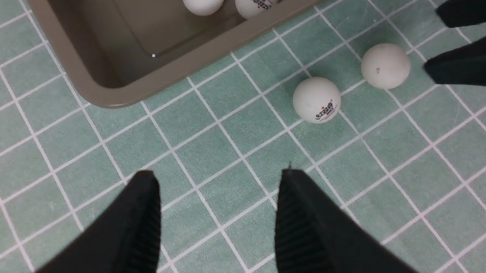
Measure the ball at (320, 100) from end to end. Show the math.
Real size ~ 3.9 cm
Endpoints: (293, 100), (340, 100)
Size in pixels = 340 - 293 = 47 px
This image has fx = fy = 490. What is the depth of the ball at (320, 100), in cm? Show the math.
Depth = focal length * real size / size in pixels = 490 * 3.9 / 47 = 40.7 cm
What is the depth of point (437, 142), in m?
0.427
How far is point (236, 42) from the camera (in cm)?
37.1
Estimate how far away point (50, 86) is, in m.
0.460
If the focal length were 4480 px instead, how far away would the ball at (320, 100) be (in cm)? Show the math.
Depth = focal length * real size / size in pixels = 4480 * 3.9 / 47 = 371.7 cm
